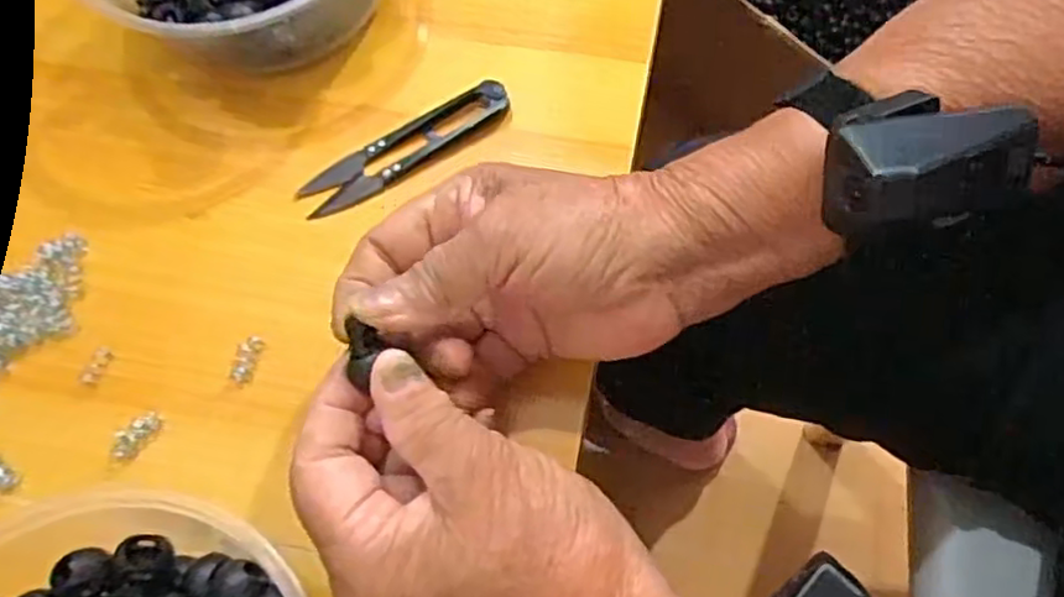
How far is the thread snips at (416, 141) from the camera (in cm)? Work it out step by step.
Edges: (299, 200), (504, 88)
True size: about 10.6 cm
Size in pixels = sqrt((504 - 299)^2 + (200 - 88)^2) = 234 px
Focal length: about 780 px
Depth = focal length * true size / size in pixels = 780 * 10.6 / 234 = 35.3 cm
